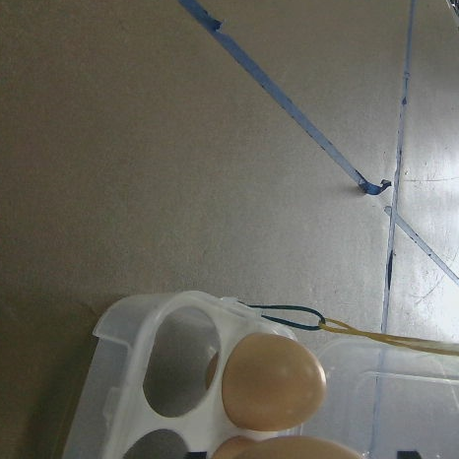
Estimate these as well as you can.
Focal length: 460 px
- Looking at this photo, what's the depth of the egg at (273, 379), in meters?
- 0.196 m.
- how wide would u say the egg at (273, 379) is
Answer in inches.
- 1.8 in.
